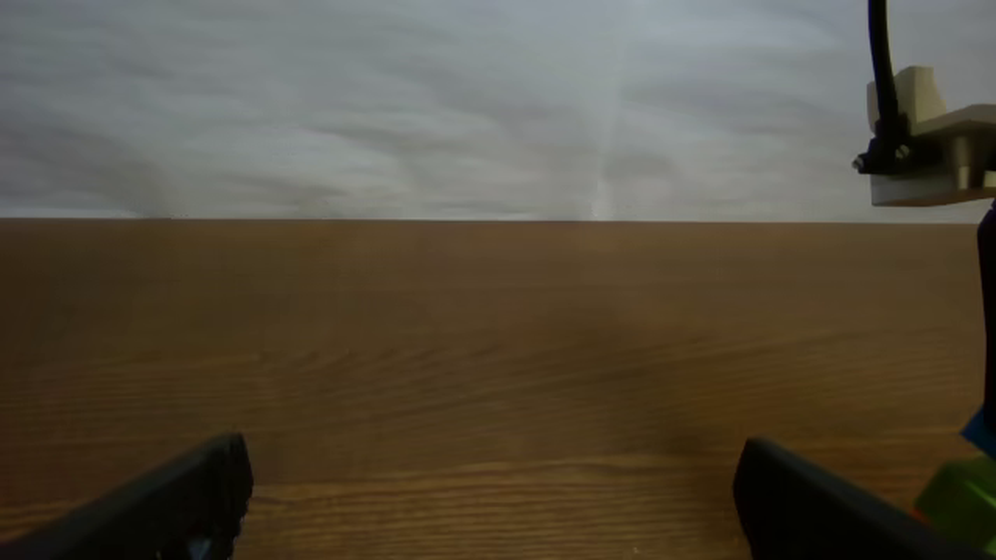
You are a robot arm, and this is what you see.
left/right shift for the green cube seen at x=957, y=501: 20.1 centimeters right
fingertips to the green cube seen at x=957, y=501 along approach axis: 9.6 centimeters
